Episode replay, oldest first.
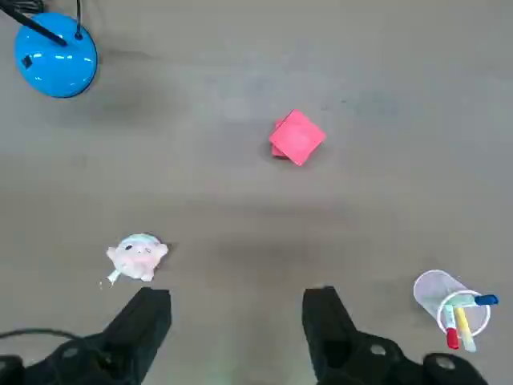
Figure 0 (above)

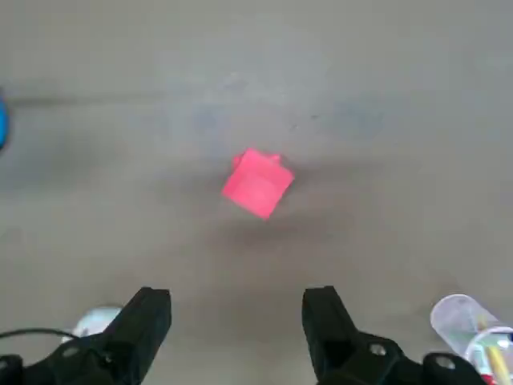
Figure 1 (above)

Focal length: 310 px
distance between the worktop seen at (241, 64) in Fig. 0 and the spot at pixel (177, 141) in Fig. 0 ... 181 millimetres
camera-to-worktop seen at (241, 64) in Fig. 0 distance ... 552 millimetres
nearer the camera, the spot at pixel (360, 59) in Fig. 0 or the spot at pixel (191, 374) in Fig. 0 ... the spot at pixel (360, 59) in Fig. 0
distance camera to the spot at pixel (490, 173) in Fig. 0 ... 581 millimetres
